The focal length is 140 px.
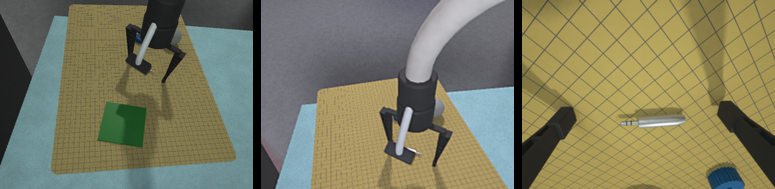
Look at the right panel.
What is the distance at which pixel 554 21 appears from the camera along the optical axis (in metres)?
0.076

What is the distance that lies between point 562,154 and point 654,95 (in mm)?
102

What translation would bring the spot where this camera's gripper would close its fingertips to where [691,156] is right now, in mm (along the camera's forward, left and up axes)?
(39, -45, -51)

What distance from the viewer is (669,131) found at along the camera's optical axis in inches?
4.93

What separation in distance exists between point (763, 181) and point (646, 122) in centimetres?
19.3

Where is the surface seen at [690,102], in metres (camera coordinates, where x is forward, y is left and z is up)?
(0.110, -0.032, -0.006)

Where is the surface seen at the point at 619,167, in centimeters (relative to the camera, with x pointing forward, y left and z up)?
(14.7, 3.0, -7.6)

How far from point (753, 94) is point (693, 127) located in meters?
0.053

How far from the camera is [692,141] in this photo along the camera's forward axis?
5.26 inches

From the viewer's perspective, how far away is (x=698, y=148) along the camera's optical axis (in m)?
0.140

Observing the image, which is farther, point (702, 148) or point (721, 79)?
point (702, 148)

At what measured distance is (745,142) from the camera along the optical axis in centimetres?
8.2

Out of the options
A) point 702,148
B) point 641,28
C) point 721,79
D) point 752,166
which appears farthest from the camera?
point 752,166

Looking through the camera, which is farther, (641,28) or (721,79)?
(721,79)

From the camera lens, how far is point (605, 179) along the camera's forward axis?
155mm

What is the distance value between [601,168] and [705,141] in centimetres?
10.6

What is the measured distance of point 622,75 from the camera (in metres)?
0.094

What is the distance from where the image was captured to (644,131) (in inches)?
4.83

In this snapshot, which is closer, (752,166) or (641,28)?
(641,28)

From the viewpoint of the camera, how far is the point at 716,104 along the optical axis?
4.46 inches

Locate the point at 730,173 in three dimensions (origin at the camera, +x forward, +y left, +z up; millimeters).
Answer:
(155, -88, -86)

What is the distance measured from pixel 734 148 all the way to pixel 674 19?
0.135 m

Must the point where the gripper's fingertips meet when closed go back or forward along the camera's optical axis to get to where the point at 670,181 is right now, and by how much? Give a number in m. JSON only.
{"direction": "forward", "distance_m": 0.062}

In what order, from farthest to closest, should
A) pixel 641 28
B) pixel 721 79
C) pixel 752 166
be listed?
pixel 752 166, pixel 721 79, pixel 641 28

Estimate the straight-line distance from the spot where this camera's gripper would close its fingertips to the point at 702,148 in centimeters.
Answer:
7.6

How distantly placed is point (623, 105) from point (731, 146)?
0.115m

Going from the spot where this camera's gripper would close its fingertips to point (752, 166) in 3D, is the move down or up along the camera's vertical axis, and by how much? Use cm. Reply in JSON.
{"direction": "down", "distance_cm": 7.0}
